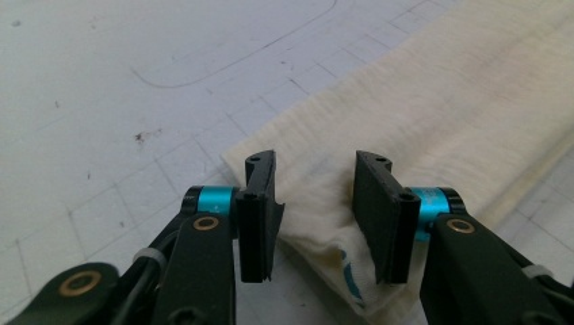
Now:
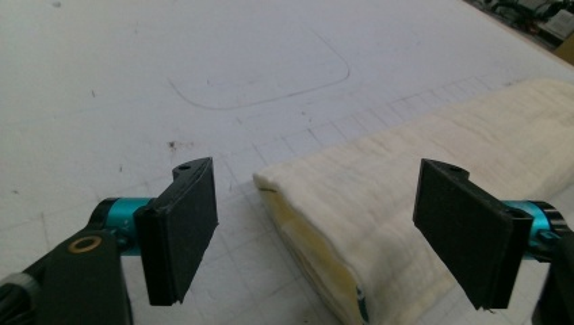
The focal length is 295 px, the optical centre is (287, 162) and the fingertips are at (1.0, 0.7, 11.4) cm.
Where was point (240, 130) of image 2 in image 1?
[211, 102]
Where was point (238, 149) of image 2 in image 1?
[211, 123]
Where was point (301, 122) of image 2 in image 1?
[281, 73]
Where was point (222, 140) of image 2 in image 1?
[192, 117]
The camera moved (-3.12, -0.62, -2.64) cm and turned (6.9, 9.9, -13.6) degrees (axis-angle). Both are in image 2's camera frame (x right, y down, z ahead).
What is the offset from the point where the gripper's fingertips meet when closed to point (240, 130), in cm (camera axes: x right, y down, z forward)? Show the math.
Match in image 1: (211, 102)
Lens distortion: small
Corrected for the turn = (211, 102) rotated by (-6.9, -9.9, 13.6) degrees = (169, 113)
Disparity in x = 169 - 240 = -71 px
Pixels from centre = 169 - 287 = -118 px
Depth = (focal length · move right - pixels from centre · move ahead) / disparity = (295 · (-3.12) - (-118) · (-2.64)) / (-71) = (-920.4 - 311.52) / (-71) = -1231.92 / (-71) = 17.4 cm
Right of the camera = (x - centre x) · depth / focal length = (240 - 287) · 17.4 / 295 = -2.8 cm
Down from the camera = (y - centre y) · depth / focal length = (130 - 162) · 17.4 / 295 = -1.9 cm
From the fingertips = (right, down, depth) - fingertips = (-2.8, -1.9, 17.4) - (1.0, 0.7, 11.4) = (-3.8, -2.6, 6.0) cm
Would closing now pinch that exact spot? no
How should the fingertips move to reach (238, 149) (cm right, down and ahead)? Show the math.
Match in image 1: (211, 123)
Lens distortion: small
Corrected for the turn = (211, 123) rotated by (-6.9, -9.9, 13.6) degrees = (163, 134)
Disparity in x = 163 - 238 = -75 px
Pixels from centre = 163 - 287 = -124 px
Depth = (focal length · move right - pixels from centre · move ahead) / disparity = (295 · (-3.12) - (-124) · (-2.64)) / (-75) = (-920.4 - 327.36) / (-75) = -1247.76 / (-75) = 16.6 cm
Right of the camera = (x - centre x) · depth / focal length = (238 - 287) · 16.6 / 295 = -2.8 cm
Down from the camera = (y - centre y) · depth / focal length = (149 - 162) · 16.6 / 295 = -0.7 cm
From the fingertips = (right, down, depth) - fingertips = (-2.8, -0.7, 16.6) - (1.0, 0.7, 11.4) = (-3.8, -1.4, 5.2) cm
Would closing now pinch that exact spot? no
